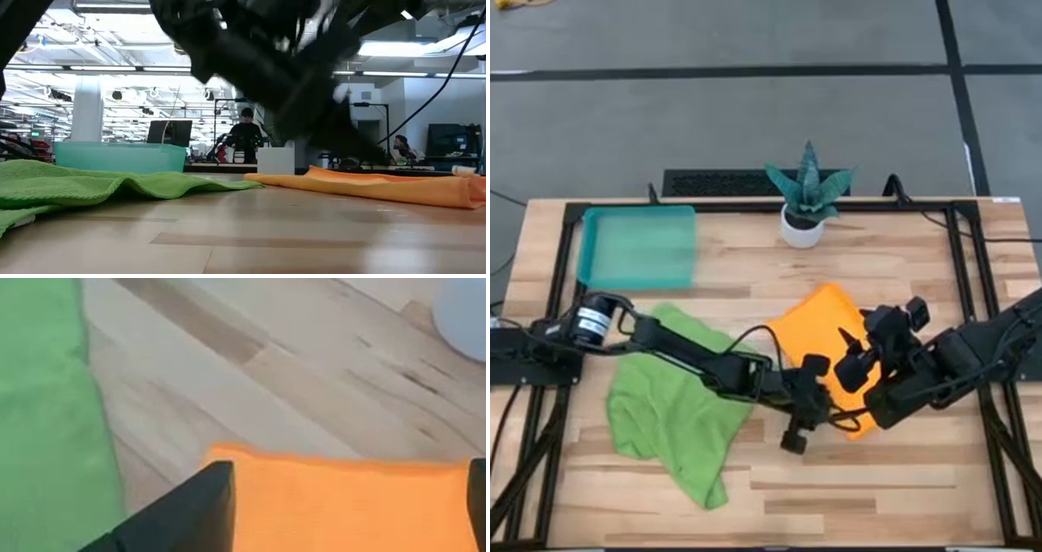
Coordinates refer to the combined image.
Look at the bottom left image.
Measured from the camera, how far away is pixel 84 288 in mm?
485

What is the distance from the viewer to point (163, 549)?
0.07 meters

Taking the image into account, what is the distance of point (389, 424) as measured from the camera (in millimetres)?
391

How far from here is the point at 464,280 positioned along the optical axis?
1.269ft

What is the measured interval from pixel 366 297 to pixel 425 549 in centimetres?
22.2

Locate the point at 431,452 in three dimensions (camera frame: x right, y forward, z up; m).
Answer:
(0.129, 0.377, -0.025)

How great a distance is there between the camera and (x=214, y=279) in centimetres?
48.7

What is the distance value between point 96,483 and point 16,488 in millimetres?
49

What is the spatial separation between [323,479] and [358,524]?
0.04 m

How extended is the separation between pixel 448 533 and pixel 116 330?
0.29m

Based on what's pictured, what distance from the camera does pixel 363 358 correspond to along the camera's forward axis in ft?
1.40

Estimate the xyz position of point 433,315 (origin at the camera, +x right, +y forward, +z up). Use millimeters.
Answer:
(158, 451, 83)

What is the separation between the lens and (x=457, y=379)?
1.350 ft

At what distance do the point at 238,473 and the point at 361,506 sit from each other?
0.271 feet

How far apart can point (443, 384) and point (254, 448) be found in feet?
0.50

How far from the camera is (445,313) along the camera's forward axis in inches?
16.61

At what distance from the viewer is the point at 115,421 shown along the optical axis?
1.324 ft

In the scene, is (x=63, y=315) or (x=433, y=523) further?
(x=63, y=315)

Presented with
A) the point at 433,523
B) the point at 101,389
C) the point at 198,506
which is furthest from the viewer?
the point at 101,389

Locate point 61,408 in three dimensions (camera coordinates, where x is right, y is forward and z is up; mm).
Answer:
(-125, 406, 5)

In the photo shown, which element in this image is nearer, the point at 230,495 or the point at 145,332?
the point at 230,495

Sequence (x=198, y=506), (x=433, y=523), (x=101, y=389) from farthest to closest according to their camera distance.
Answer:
(x=101, y=389) > (x=433, y=523) > (x=198, y=506)

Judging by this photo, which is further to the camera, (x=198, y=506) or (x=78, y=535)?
(x=78, y=535)
